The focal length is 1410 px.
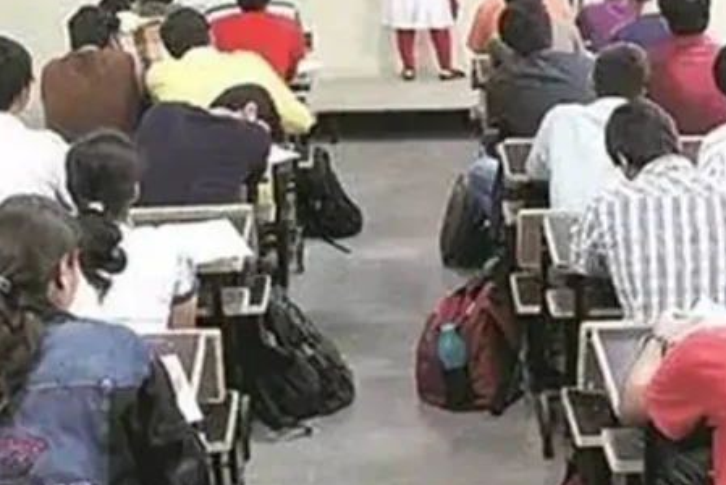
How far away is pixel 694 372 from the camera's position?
7.43 feet

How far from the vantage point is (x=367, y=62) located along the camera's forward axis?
28.2 feet

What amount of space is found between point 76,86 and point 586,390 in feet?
8.45

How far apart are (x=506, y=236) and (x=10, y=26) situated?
4968 mm

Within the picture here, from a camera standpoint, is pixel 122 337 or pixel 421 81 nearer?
pixel 122 337

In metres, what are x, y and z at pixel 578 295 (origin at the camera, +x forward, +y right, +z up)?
(3.71, 0.57, -0.14)

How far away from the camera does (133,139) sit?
15.0 feet

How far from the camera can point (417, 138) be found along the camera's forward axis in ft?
26.3

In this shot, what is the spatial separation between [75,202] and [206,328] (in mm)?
579

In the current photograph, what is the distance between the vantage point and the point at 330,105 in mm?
8025

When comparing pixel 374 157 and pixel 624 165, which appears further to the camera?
pixel 374 157

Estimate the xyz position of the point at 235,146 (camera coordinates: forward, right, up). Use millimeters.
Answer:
(4502, -404, 305)

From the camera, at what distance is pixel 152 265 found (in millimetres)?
3293

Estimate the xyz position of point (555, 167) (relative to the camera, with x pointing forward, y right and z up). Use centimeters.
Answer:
(421, 58, 23)

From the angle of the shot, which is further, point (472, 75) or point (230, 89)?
point (472, 75)

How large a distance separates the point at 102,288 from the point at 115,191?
0.80 feet

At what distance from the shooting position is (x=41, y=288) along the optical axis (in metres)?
2.38

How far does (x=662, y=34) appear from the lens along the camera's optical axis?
213 inches

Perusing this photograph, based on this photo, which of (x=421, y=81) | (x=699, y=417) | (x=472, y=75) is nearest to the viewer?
(x=699, y=417)

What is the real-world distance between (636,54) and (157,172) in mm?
1547

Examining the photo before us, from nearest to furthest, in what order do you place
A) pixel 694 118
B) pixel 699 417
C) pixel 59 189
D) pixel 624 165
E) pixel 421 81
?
1. pixel 699 417
2. pixel 624 165
3. pixel 59 189
4. pixel 694 118
5. pixel 421 81

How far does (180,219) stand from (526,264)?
1.04 m

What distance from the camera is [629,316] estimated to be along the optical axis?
334cm
